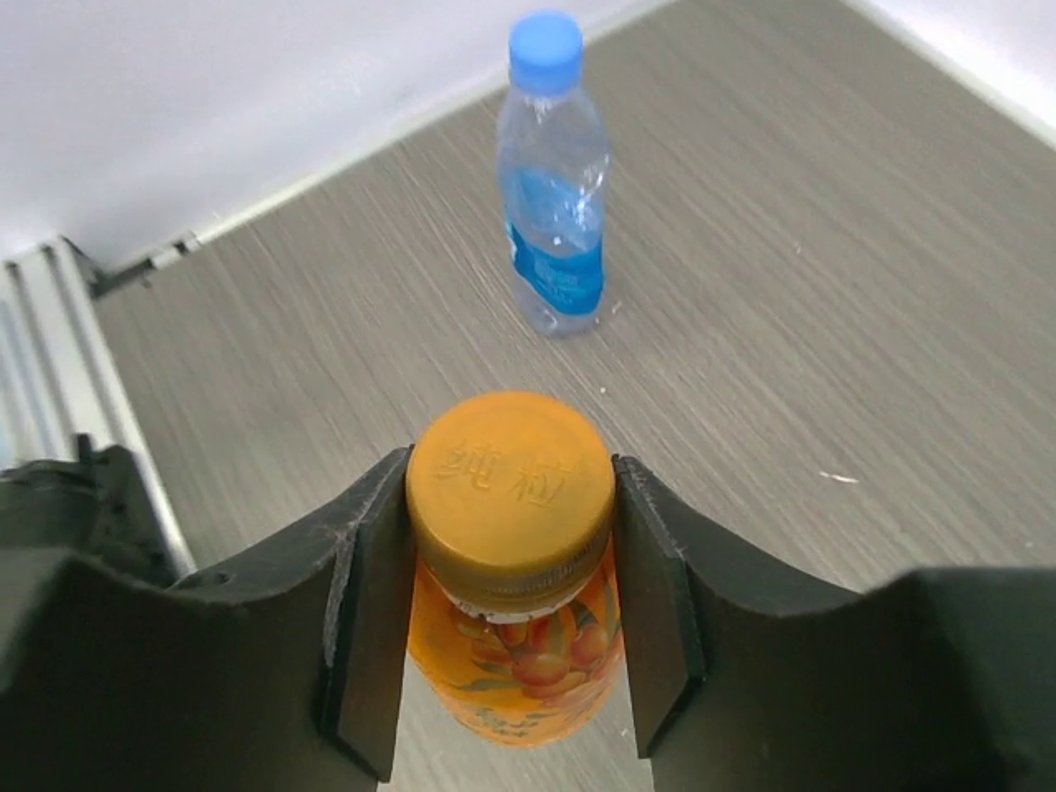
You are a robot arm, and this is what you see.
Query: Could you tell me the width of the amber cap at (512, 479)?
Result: Roughly 3.6 cm.
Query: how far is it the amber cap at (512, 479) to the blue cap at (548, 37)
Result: approx 23.0 cm
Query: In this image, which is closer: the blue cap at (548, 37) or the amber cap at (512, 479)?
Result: That would be the amber cap.
